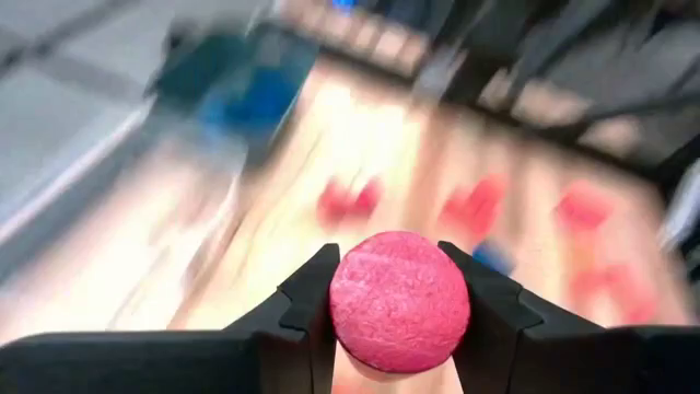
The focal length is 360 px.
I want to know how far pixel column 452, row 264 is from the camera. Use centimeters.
8.1
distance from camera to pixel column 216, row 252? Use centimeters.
36.5
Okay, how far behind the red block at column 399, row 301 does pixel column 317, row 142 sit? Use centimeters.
41.9
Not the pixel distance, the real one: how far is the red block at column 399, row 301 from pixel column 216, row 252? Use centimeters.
33.0
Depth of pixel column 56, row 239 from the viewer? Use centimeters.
33.5
